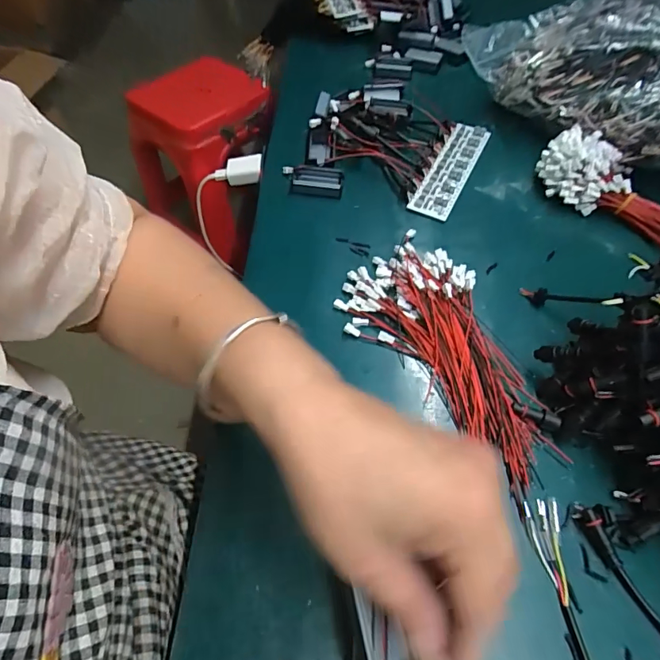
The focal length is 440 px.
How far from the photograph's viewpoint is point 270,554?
266 mm

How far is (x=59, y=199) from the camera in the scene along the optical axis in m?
0.22

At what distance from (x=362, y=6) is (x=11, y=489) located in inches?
28.53

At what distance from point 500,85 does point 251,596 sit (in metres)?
0.56

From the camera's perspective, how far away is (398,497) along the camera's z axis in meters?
0.16

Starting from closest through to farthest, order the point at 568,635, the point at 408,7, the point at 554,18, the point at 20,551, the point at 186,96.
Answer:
the point at 20,551 < the point at 568,635 < the point at 554,18 < the point at 408,7 < the point at 186,96

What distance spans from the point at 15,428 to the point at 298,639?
182 mm

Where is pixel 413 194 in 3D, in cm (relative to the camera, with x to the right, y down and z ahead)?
(8.5, -13.7, 44.9)

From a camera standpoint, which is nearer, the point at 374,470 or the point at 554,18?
the point at 374,470

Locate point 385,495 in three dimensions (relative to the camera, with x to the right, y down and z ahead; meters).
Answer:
(0.020, 0.060, 0.162)

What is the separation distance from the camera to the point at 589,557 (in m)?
0.26

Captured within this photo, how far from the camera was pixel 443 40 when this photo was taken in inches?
24.63

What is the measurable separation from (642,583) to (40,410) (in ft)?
1.07

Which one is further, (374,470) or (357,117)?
(357,117)

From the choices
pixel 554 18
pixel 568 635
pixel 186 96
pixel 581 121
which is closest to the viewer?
pixel 568 635

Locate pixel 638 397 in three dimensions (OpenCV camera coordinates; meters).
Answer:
(0.188, 0.041, 0.270)

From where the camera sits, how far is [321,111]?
1.652 feet

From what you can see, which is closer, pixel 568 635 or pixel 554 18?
pixel 568 635

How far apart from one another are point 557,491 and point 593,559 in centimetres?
4.1

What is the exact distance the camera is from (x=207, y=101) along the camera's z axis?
45.63 inches

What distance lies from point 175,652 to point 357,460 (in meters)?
0.17

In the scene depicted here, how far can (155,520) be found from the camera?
0.33 meters

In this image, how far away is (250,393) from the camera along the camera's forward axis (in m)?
0.19
